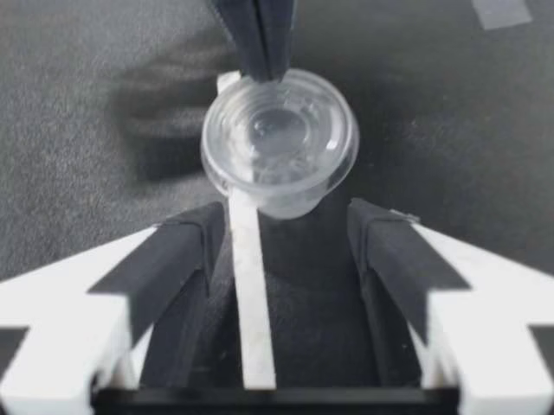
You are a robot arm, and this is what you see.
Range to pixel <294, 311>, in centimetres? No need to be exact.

16 cm

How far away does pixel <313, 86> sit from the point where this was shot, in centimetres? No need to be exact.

15 cm

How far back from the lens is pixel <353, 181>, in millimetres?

182 mm

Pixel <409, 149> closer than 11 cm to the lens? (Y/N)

N

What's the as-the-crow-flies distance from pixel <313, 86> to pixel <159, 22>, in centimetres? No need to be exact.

10 cm

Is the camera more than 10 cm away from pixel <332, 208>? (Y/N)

Y

